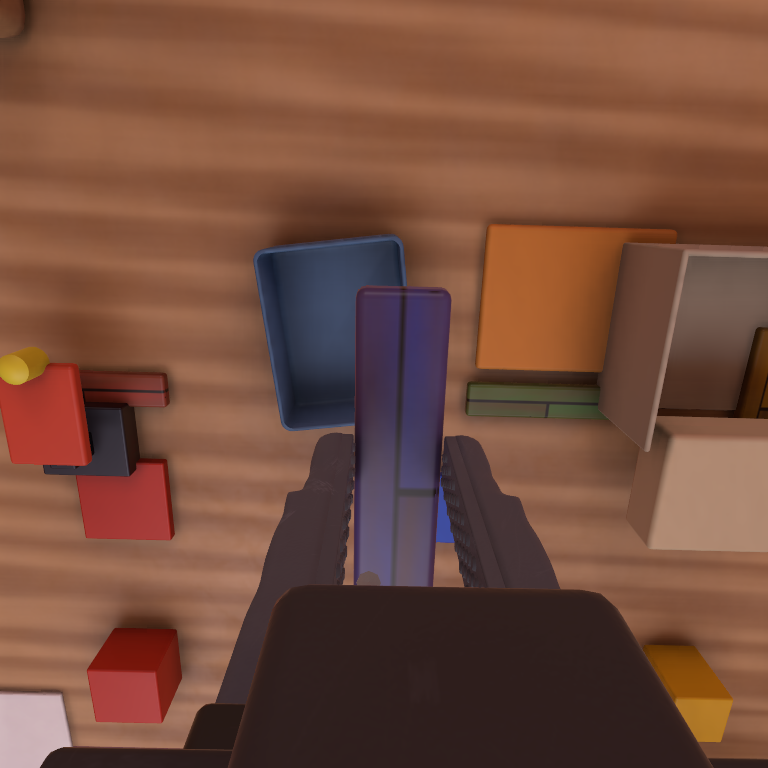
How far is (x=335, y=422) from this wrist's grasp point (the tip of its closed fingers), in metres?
0.221

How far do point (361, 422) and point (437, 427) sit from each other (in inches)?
0.93

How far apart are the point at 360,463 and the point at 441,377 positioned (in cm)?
3.8

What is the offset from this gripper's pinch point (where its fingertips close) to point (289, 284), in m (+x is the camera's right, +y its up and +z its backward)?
(-0.076, 0.099, -0.231)

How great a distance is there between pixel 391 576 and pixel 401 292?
0.317 feet

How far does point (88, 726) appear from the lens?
0.535 m

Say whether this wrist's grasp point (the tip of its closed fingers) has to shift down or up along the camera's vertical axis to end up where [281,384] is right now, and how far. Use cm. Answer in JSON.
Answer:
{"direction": "up", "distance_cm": 2.3}

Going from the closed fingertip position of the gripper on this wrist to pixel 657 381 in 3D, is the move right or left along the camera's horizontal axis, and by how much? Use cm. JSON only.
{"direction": "right", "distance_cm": 16.8}

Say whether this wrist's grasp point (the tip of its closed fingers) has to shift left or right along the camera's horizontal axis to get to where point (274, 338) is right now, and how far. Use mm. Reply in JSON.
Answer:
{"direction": "left", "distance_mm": 83}

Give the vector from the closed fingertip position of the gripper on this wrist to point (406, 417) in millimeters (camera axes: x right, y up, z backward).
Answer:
(2, 13, 5)

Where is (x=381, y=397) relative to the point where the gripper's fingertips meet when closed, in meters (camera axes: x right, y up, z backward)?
(-0.005, 0.020, 0.007)

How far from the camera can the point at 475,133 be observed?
1.211 ft

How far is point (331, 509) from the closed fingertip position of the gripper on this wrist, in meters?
0.049

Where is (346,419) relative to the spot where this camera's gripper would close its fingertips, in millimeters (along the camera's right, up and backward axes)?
(-32, -3, -221)

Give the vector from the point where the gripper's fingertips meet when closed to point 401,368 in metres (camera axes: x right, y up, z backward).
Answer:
(0.001, 0.028, 0.010)

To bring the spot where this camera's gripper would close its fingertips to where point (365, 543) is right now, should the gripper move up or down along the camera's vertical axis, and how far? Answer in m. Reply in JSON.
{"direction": "down", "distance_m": 0.030}

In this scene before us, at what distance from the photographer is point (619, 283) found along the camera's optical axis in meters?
0.388

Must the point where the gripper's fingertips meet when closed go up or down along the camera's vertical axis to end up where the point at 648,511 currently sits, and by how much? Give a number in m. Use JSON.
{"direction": "down", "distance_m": 0.068}

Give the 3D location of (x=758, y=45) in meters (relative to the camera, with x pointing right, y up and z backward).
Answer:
(0.252, 0.227, -0.353)

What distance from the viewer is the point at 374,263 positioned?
39.3cm
